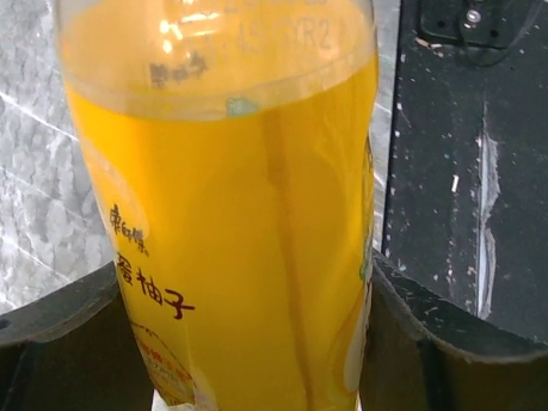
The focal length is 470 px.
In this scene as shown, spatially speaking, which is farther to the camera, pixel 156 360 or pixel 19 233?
pixel 19 233

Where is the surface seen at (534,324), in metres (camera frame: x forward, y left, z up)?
(0.294, -0.165, -0.075)

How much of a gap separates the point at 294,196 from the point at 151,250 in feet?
0.077

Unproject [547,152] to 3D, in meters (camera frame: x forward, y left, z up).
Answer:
(0.320, -0.191, 0.037)

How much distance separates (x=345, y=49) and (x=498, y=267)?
0.282m

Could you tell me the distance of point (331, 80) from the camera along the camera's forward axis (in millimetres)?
61

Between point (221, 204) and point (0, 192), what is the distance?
28.3cm

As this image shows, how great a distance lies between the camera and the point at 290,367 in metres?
0.087

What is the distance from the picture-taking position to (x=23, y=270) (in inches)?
11.25

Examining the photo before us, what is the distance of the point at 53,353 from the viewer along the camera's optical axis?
69 mm

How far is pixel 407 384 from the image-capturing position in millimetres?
77

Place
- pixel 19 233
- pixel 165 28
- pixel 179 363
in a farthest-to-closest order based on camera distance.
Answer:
pixel 19 233, pixel 179 363, pixel 165 28

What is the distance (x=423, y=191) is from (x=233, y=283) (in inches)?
10.33

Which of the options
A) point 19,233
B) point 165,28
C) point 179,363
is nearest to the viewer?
point 165,28

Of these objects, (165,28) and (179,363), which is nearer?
(165,28)

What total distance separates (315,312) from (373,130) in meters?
0.254

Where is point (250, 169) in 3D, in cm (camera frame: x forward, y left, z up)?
(6.2, 0.3, 0.5)

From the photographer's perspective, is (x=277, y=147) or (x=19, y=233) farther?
(x=19, y=233)

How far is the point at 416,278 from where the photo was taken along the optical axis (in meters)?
0.299

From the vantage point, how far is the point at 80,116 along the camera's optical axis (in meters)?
0.068

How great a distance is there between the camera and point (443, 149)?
0.318 meters

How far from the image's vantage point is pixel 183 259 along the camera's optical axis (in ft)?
0.229

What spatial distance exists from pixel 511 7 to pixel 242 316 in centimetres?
35.9
